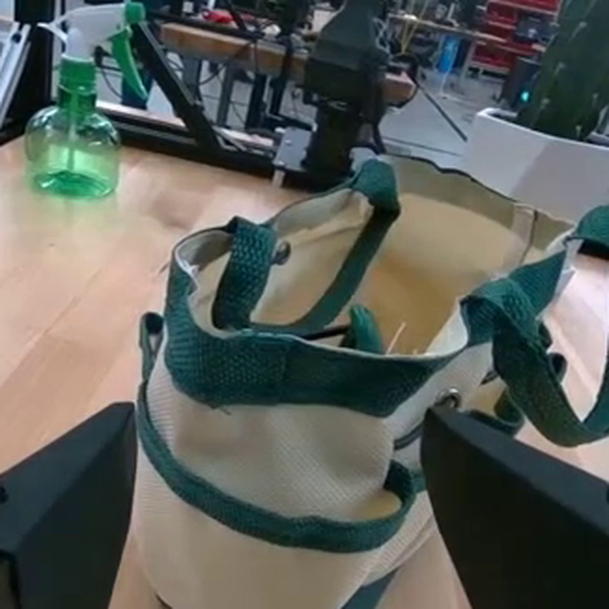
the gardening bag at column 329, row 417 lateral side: Right
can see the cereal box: No
